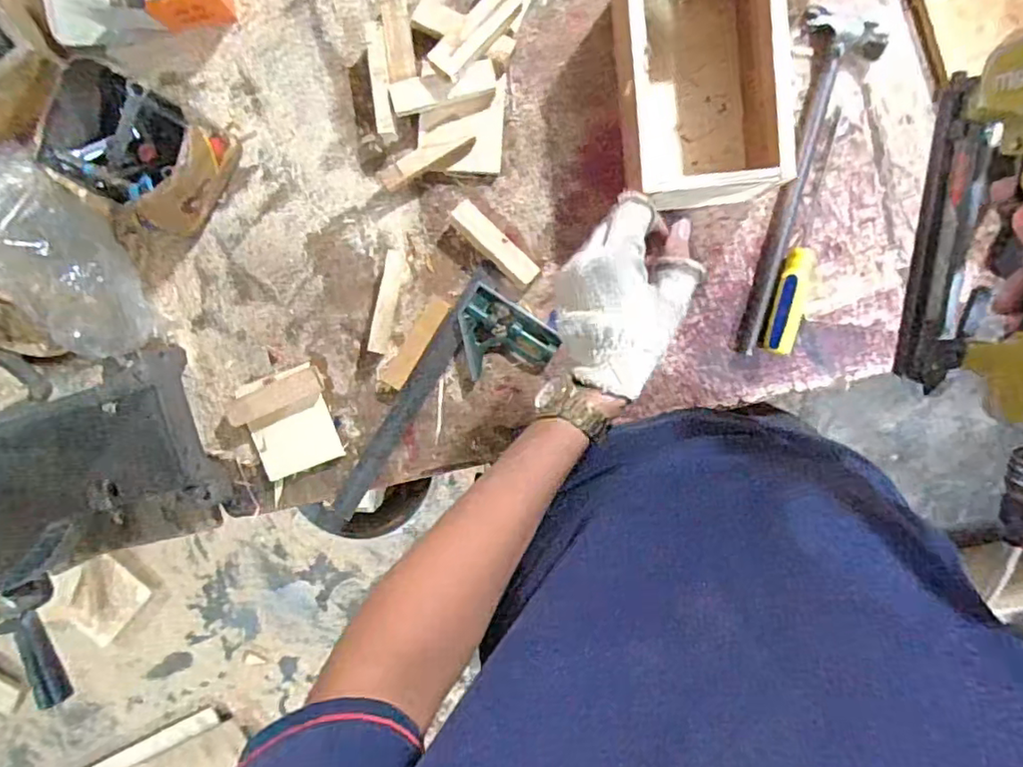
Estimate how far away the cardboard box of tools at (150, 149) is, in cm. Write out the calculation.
Endpoints: (49, 103), (220, 202)
True size ≈ 17.8 cm
Size in pixels = sqrt((220 - 49)^2 + (202 - 103)^2) = 198 px
Focal length ≈ 600 px
Depth = focal length * true size / size in pixels = 600 * 17.8 / 198 = 53.9 cm
